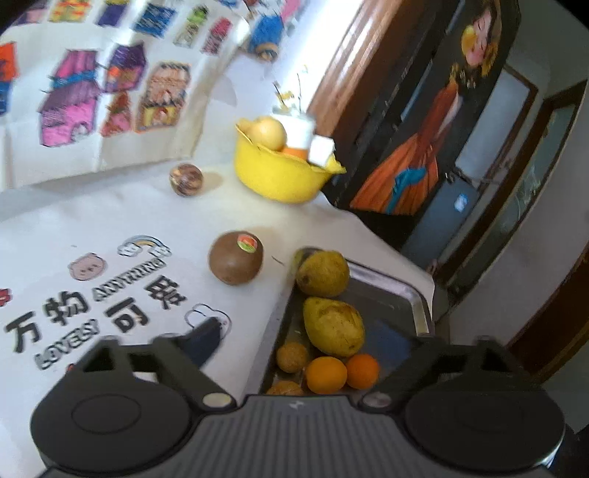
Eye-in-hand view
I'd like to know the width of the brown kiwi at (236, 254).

The real-world width of the brown kiwi at (236, 254) is close to 5.4 centimeters.

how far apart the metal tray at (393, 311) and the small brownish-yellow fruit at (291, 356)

Measured point to point, the metal tray at (393, 311) and the small brownish-yellow fruit at (291, 356) are 18.8 centimeters apart.

